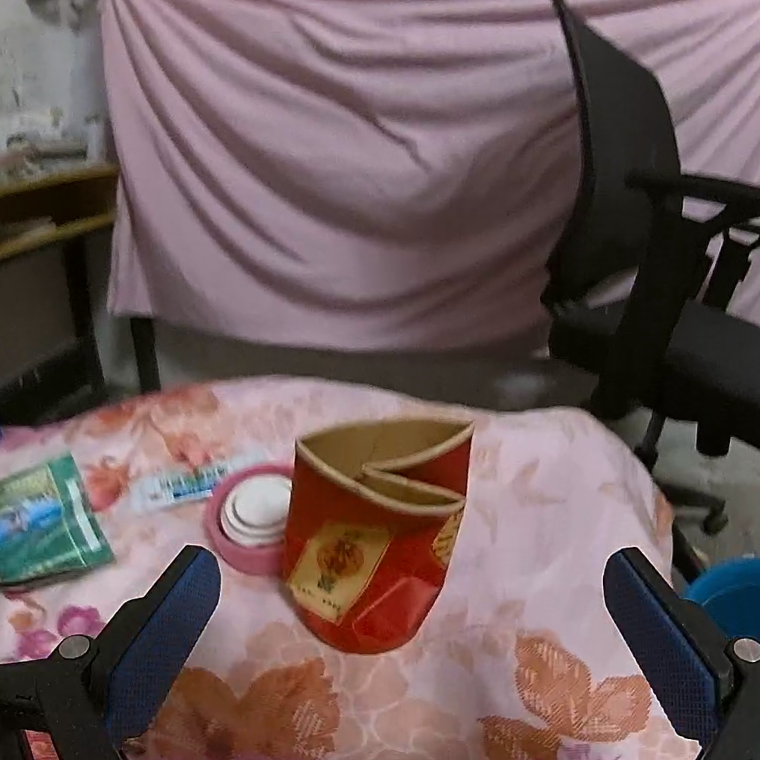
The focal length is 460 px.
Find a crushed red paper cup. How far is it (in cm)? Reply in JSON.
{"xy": [376, 523], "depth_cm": 15.5}
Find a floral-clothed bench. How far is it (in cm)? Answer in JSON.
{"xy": [559, 672], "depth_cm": 14.2}
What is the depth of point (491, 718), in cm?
12.9
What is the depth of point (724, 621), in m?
0.25
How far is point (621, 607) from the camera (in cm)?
9.5
